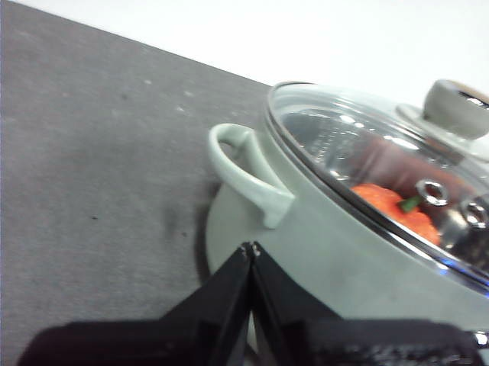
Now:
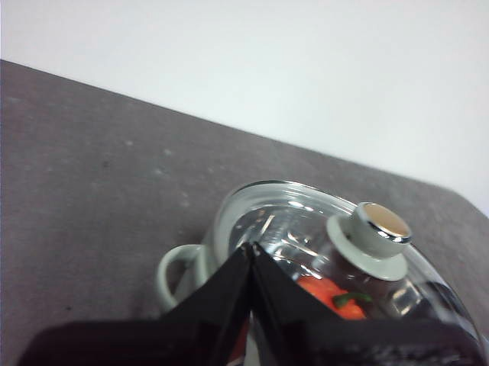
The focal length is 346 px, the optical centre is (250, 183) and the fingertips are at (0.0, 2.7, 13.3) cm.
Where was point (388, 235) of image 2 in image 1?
[481, 102]
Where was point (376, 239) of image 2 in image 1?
[467, 107]
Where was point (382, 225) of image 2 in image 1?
[473, 94]
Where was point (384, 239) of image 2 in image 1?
[477, 106]
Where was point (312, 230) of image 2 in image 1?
[364, 146]
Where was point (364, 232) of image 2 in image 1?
[450, 104]
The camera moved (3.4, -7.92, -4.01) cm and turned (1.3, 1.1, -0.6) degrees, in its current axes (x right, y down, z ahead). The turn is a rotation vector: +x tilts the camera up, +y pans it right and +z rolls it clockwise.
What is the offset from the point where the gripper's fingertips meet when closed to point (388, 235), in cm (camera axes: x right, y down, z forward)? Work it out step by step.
In image 1: (481, 102)
Lens distortion: small
Corrected for the turn = (481, 102) rotated by (-1.3, -1.1, 0.6) degrees = (471, 114)
Disparity in y = 114 − 235 = -121 px
Pixels from centre = 114 − 183 = -69 px
Depth = (focal length × move down − pixels from centre × move ahead) / disparity = (346 × (-7.92) − (-69) × (-4.01)) / (-121) = (-2740.32 − 276.69) / (-121) = -3017.01 / (-121) = 24.9 cm
Right of the camera = (x − centre x) × depth / focal length = (388 − 250) × 24.9 / 346 = 9.9 cm
Down from the camera = (y − centre y) × depth / focal length = (235 − 183) × 24.9 / 346 = 3.7 cm
Offset = (right, down, depth) − fingertips = (9.9, 3.7, 24.9) − (0.0, 2.7, 13.3) = (9.9, 1.0, 11.6) cm
Is that point where the fingertips would close? no
